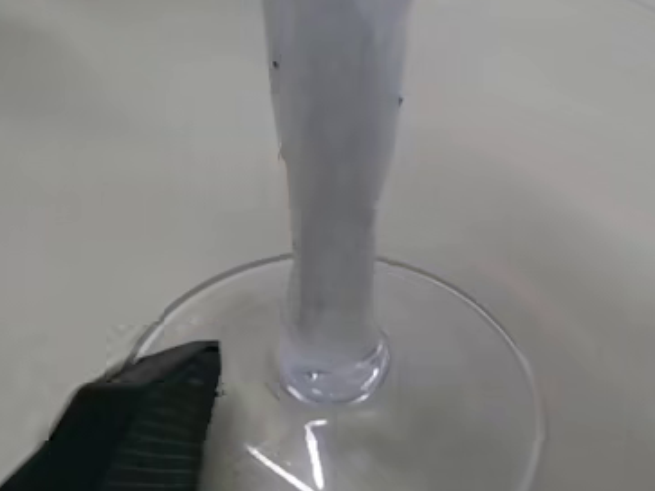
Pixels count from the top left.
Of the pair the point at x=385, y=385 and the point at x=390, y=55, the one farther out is the point at x=385, y=385.
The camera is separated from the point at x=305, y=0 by 6.5 centimeters.
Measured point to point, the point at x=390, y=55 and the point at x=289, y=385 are 6.2 centimeters apart.
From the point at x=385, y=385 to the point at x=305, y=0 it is 6.7 centimeters.
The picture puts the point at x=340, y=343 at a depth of 10.8 centimeters.
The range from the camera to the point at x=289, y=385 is 11.5 centimeters.
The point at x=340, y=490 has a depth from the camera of 10.2 centimeters.
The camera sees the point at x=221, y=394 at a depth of 11.4 centimeters.
